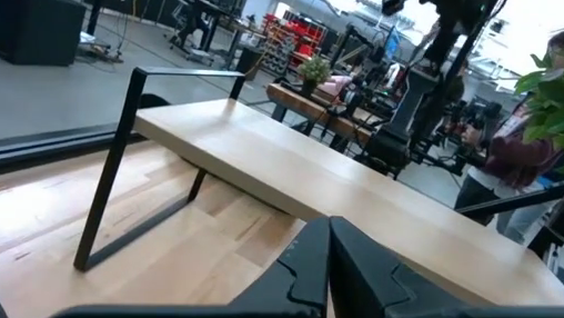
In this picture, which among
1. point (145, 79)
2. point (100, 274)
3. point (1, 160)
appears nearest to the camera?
point (145, 79)

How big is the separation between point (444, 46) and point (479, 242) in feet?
1.428

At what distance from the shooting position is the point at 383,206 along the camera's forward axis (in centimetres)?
32.8

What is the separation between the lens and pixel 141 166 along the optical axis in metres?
0.526

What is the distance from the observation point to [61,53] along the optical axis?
3424 mm

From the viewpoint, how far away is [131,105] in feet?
0.876

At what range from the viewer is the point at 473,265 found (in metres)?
0.286

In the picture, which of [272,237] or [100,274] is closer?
[100,274]

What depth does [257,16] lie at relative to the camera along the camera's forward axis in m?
4.186

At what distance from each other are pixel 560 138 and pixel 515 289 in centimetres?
34.1

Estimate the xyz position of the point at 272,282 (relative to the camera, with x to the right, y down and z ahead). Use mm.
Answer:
(-2, 22, 64)

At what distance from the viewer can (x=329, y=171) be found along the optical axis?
0.357 meters

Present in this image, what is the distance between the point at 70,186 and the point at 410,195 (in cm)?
38.9

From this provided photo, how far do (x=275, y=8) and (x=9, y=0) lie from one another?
2.417m

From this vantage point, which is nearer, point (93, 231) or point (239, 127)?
point (93, 231)

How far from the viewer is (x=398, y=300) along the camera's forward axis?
57mm

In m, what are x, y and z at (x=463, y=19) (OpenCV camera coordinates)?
(0.291, -0.223, 0.565)

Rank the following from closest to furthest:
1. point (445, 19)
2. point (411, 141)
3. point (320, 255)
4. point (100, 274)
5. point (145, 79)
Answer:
point (320, 255) < point (145, 79) < point (100, 274) < point (445, 19) < point (411, 141)

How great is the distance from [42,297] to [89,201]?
14.3 cm

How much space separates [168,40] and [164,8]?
0.390 meters

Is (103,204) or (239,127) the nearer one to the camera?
(103,204)

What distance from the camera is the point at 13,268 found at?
29.4 centimetres

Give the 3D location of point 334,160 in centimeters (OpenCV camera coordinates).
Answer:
(6.0, 0.2, 40.3)
